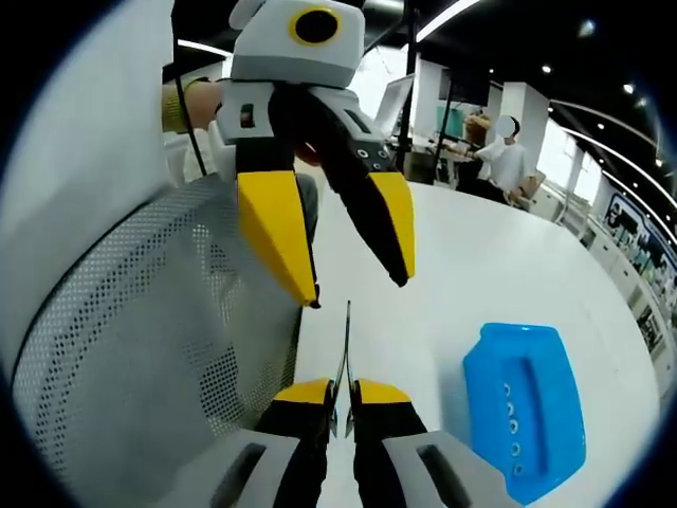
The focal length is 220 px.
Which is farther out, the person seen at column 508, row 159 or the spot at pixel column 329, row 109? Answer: The person seen at column 508, row 159 is more distant.
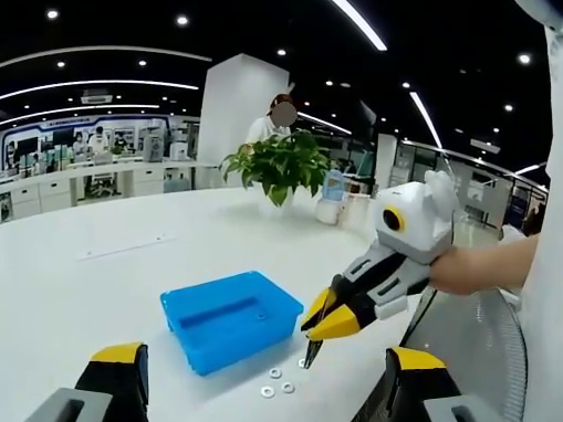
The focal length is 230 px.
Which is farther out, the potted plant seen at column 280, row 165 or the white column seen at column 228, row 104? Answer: The white column is more distant.
